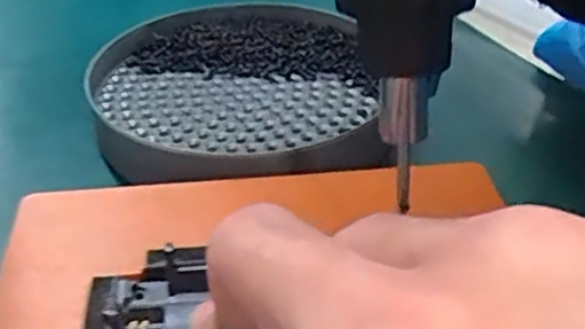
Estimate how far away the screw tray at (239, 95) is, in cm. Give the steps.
Endpoints: (88, 104), (375, 85)
Actual size: about 10.7 cm
Size in pixels = sqrt((375 - 88)^2 + (104 - 85)^2) = 288 px
Focal length: about 720 px
Depth = focal length * actual size / size in pixels = 720 * 10.7 / 288 = 26.7 cm
